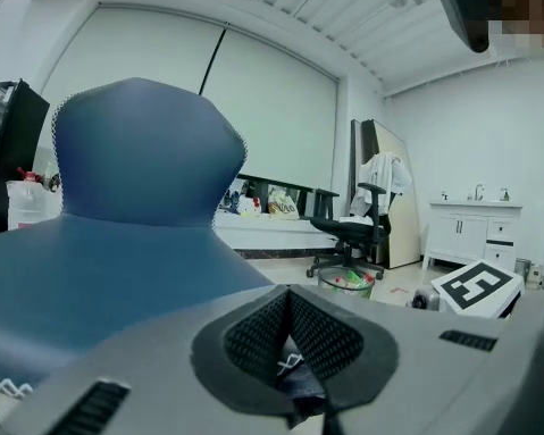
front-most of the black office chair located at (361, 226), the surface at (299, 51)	the black office chair located at (361, 226)
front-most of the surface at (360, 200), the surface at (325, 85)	the surface at (360, 200)
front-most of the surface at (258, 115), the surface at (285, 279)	the surface at (285, 279)
